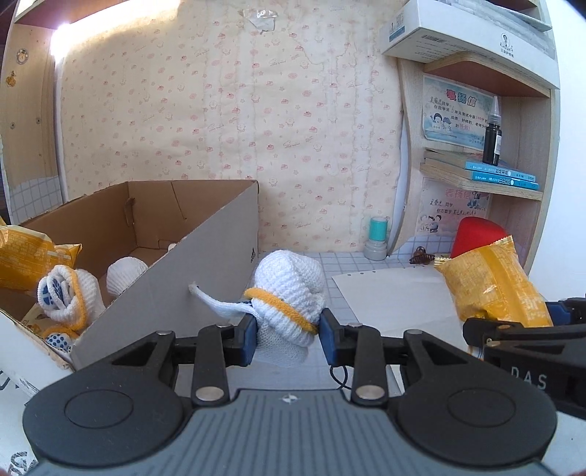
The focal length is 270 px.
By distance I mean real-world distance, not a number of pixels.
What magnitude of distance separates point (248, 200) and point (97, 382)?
282 mm

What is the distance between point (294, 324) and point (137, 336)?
0.263 feet

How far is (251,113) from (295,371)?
31.8cm

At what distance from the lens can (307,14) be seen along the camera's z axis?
0.885 feet

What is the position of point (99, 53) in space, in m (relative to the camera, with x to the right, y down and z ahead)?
(-0.310, -0.318, 0.274)

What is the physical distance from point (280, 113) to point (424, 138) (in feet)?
0.668

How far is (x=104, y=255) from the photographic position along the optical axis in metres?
0.325

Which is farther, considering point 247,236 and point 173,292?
point 247,236

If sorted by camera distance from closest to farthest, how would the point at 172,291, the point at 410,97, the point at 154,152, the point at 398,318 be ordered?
the point at 172,291, the point at 398,318, the point at 410,97, the point at 154,152

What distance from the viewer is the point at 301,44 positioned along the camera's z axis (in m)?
0.292

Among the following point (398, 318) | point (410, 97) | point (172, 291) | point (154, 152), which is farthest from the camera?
point (154, 152)

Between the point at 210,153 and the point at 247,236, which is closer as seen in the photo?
the point at 247,236

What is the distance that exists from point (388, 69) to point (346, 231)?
0.256m

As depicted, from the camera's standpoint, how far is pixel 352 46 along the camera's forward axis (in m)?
0.291

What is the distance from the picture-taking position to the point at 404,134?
1.116ft

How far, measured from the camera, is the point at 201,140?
0.349m

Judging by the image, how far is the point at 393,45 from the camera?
22.9 cm

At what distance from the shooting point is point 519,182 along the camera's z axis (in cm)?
24.0

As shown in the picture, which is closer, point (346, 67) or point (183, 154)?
point (346, 67)

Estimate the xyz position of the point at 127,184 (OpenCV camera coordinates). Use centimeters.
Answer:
(-25.5, -10.0, 36.7)

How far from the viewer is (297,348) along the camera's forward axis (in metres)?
0.136

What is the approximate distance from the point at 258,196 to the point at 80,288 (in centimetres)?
25.6

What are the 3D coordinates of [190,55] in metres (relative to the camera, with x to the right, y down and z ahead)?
(-0.139, -0.271, 0.296)
